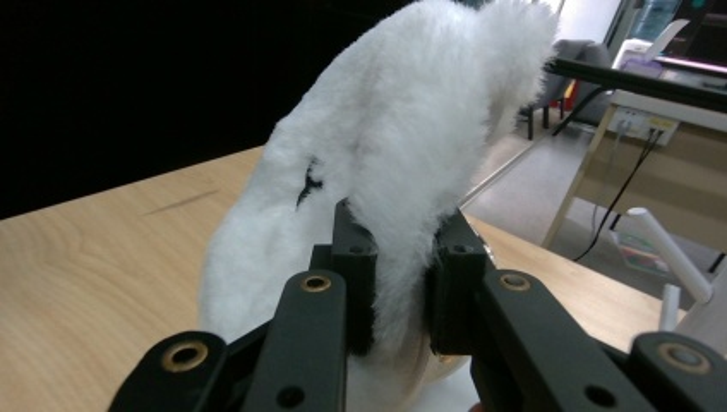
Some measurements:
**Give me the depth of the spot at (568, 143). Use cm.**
Close to 315.0 centimeters.

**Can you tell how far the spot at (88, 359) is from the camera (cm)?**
The depth is 24.5 centimeters.

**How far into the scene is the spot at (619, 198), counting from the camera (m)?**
The spot at (619, 198) sits about 1.291 meters away.

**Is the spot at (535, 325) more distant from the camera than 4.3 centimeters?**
Yes

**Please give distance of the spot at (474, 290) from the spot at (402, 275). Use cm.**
Looks like 1.5 centimeters.

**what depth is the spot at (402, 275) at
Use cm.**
Roughly 8.1 centimeters.

